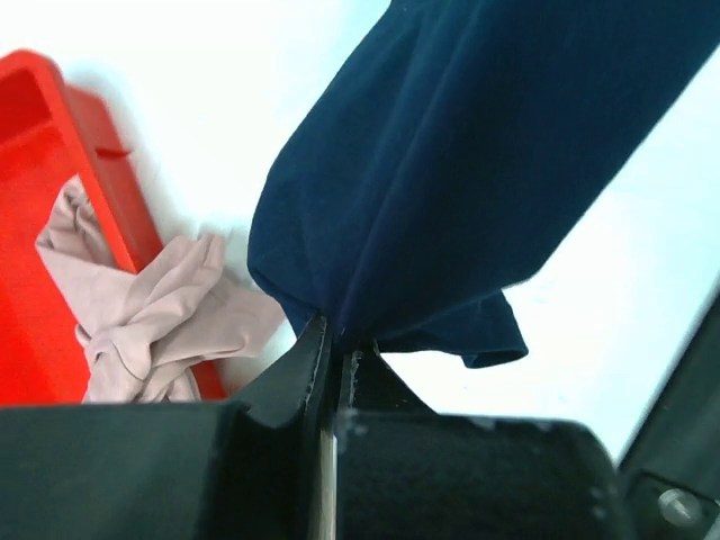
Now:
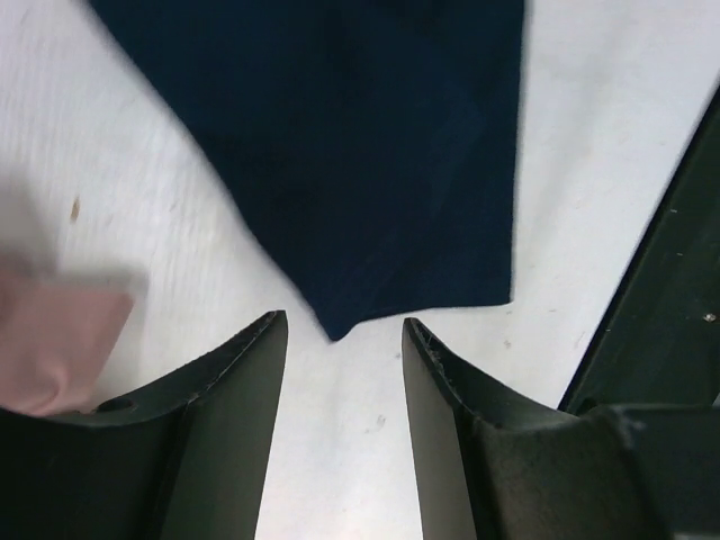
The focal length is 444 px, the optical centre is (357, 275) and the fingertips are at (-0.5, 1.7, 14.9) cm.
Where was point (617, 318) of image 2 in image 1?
[675, 398]
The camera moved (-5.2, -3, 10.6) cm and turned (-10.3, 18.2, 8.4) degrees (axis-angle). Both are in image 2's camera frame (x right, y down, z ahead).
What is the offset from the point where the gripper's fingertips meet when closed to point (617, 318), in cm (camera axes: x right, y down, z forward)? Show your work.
Same point in image 1: (675, 398)
Lens distortion: small
Corrected for the turn = (675, 398) rotated by (10.3, -18.2, -8.4) degrees = (498, 273)
Parallax in x = 498 - 617 = -119 px
Pixels from centre = 498 - 357 = 141 px
Depth = (focal length * move right - pixels from centre * move ahead) / parallax = (444 * (-5.2) - 141 * 10.6) / (-119) = (-2308.8 - 1494.6) / (-119) = -3803.4 / (-119) = 32.0 cm
Right of the camera ≈ 19.0 cm
Down from the camera ≈ 3.2 cm
Offset = (right, down, depth) - fingertips = (19.0, 3.2, 32.0) - (-0.5, 1.7, 14.9) = (19.5, 1.5, 17.1) cm
Between the fingers? no
